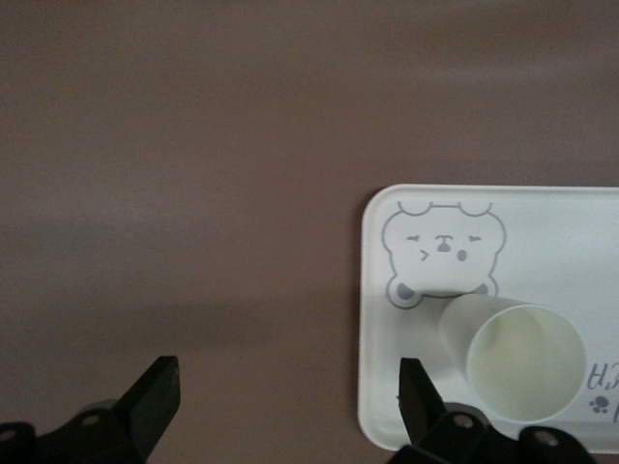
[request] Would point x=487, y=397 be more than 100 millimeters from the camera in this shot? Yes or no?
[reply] Yes.
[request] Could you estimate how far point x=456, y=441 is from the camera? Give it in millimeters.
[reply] 95
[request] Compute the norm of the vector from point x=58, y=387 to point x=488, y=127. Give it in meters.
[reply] 0.426
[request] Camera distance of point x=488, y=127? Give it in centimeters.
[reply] 30.9
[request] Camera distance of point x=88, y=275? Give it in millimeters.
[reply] 315
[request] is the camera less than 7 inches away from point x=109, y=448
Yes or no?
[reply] Yes.
